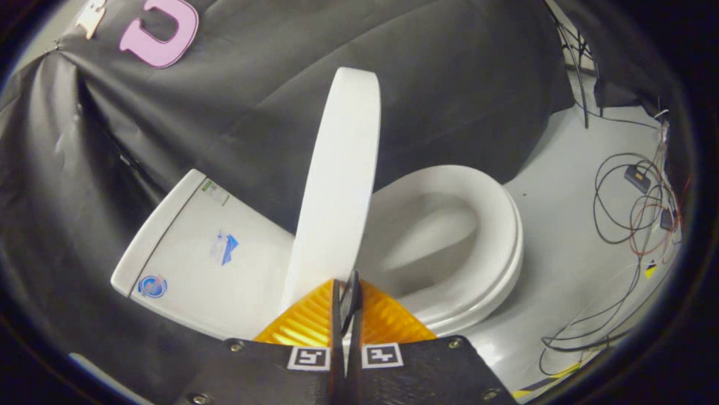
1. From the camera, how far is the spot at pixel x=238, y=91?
That's 0.441 m.
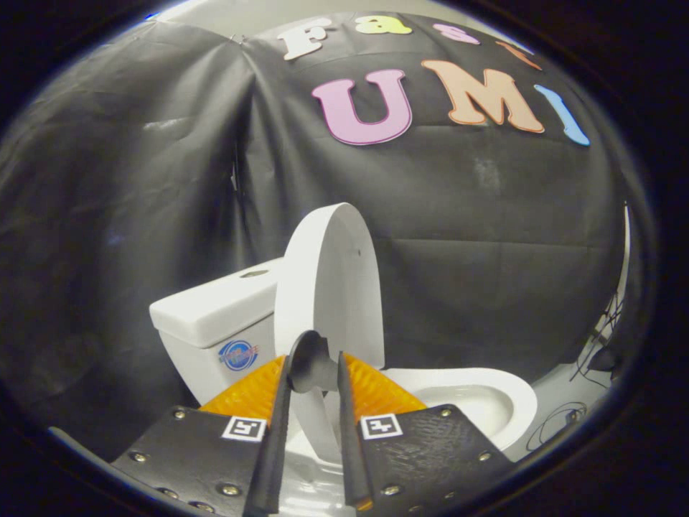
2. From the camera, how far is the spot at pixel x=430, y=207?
That's 0.528 m.
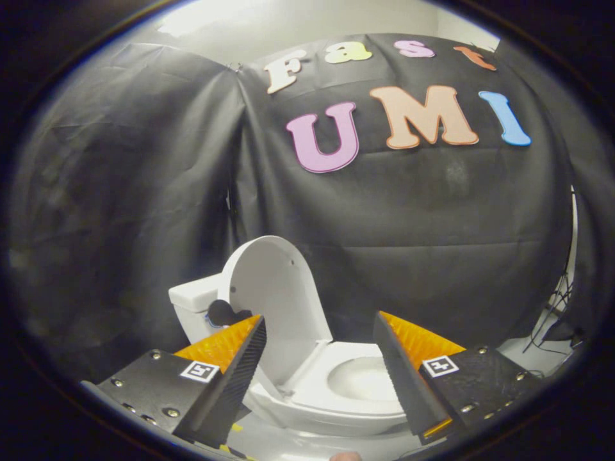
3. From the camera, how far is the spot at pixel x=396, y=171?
That's 0.583 m.
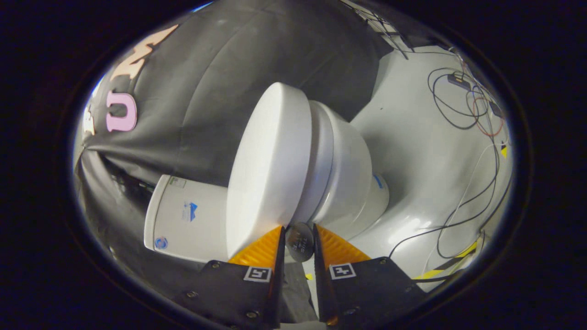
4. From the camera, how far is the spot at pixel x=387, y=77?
That's 0.434 m.
